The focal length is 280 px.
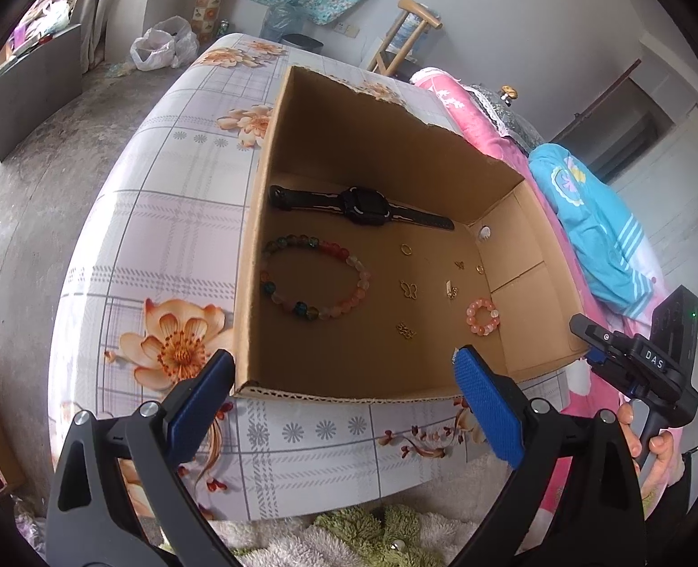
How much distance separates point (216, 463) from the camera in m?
0.133

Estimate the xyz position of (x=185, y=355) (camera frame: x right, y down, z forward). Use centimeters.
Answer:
(-10.7, 4.8, 15.5)

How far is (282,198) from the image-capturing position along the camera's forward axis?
23.3 centimetres

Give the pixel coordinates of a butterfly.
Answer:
(408, 289)

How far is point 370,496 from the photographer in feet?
0.537

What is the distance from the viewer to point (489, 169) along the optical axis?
10.52 inches

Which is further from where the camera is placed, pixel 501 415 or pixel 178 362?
pixel 178 362

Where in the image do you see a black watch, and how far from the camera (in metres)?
(362, 207), 0.261 metres

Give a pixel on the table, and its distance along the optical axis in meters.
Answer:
[163,204], 0.185 meters

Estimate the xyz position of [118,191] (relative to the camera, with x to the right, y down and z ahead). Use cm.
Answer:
(-19.9, -7.7, 16.7)

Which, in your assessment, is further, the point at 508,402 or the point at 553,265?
the point at 553,265

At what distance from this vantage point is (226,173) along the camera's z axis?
0.226 metres

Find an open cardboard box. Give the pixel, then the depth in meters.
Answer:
(389, 168), 0.263 meters

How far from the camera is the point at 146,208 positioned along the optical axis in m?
0.175

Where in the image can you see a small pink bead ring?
(471,313)

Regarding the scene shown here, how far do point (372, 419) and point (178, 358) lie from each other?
147 mm

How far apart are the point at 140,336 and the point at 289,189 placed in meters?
0.180

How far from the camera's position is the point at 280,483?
0.476 feet

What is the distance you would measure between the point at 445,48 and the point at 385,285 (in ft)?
7.233

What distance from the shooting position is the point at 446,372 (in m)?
0.243

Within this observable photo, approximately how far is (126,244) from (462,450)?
0.338 m

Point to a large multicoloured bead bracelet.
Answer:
[357, 263]

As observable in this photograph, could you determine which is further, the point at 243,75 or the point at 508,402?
the point at 243,75
